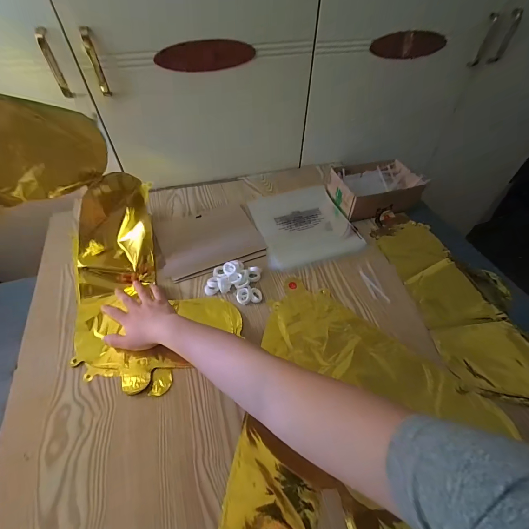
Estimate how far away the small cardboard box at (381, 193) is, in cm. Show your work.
Edge pixels: (328, 193), (427, 180)
True span ≈ 23.9 cm
Span in the image = sqrt((427 - 328)^2 + (193 - 180)^2) = 100 px
Focal length ≈ 280 px
Distance = focal length * true span / span in the image = 280 * 23.9 / 100 = 66.9 cm
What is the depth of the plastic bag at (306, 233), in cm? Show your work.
Edge pixels: (268, 264), (363, 239)
True span ≈ 22.2 cm
Span in the image = sqrt((363 - 268)^2 + (264 - 239)^2) = 98 px
Distance = focal length * true span / span in the image = 280 * 22.2 / 98 = 63.4 cm
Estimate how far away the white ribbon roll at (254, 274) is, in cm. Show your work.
Edge pixels: (254, 266), (254, 282)
True span ≈ 3.1 cm
Span in the image = 282 - 266 = 16 px
Distance = focal length * true span / span in the image = 280 * 3.1 / 16 = 54.2 cm
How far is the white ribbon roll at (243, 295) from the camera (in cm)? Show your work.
Edge pixels: (243, 287), (243, 305)
True span ≈ 3.2 cm
Span in the image = 305 - 287 = 18 px
Distance = focal length * true span / span in the image = 280 * 3.2 / 18 = 49.8 cm
